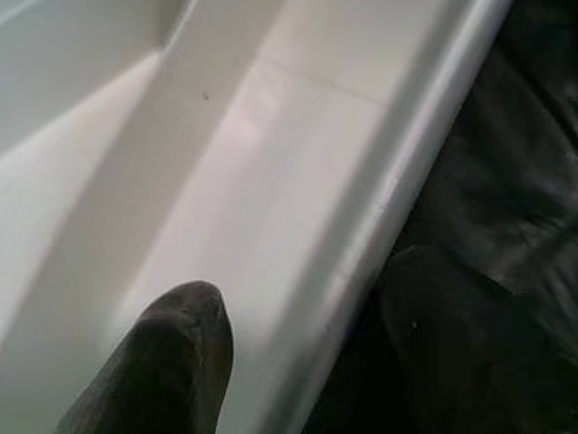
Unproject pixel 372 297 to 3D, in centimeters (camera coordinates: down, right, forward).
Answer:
(1.5, 1.6, 10.7)

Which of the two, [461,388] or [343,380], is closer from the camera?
[461,388]

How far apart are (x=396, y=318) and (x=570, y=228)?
0.05m

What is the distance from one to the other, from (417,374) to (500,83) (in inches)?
3.01

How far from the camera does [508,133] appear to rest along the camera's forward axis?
0.13m

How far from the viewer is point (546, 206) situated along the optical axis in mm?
120

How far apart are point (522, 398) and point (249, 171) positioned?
0.10m

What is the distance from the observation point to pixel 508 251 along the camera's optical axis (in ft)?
0.39

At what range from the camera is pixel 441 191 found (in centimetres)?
12.8

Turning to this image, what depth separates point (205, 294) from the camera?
0.294 ft

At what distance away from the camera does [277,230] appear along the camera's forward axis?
13.3 cm

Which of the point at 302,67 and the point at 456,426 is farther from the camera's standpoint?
the point at 302,67

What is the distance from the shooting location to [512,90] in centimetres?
13.0

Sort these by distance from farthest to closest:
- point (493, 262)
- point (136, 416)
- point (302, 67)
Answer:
point (302, 67)
point (493, 262)
point (136, 416)

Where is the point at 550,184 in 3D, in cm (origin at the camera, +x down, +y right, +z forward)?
(-0.7, 5.5, 12.2)

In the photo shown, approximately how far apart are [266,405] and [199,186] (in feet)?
0.23

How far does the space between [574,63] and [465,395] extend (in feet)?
0.30

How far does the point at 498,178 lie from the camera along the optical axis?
4.90 inches

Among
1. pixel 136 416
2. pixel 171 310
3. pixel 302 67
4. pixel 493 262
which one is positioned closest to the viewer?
pixel 136 416

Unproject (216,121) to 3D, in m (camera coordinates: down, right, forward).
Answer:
(-0.026, -0.020, 0.155)

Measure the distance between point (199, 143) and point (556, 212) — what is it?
0.290ft

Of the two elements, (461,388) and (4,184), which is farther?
(4,184)

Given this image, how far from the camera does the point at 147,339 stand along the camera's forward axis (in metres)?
0.07
